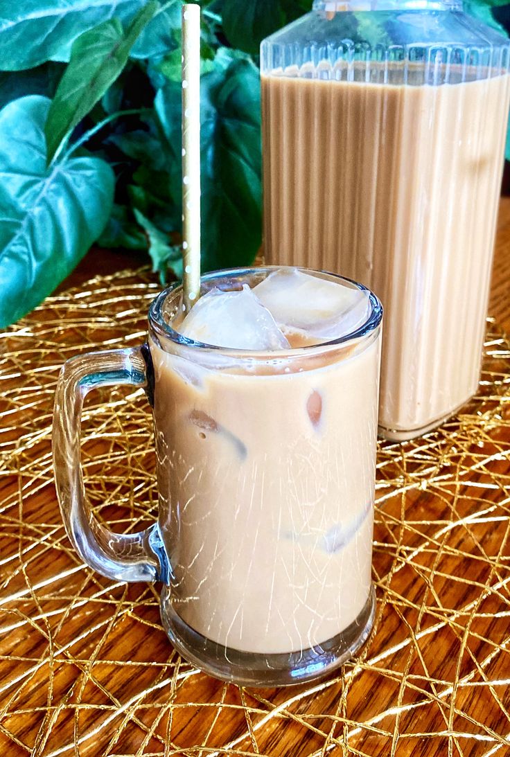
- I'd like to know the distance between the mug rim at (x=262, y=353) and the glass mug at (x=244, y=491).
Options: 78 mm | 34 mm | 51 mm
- 51 mm
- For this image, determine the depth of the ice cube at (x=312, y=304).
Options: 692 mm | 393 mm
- 393 mm
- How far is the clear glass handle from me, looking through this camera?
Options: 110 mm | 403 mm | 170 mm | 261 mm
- 403 mm
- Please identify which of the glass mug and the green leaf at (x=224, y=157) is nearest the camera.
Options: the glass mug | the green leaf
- the glass mug
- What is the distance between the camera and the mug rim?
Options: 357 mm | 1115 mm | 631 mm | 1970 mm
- 357 mm
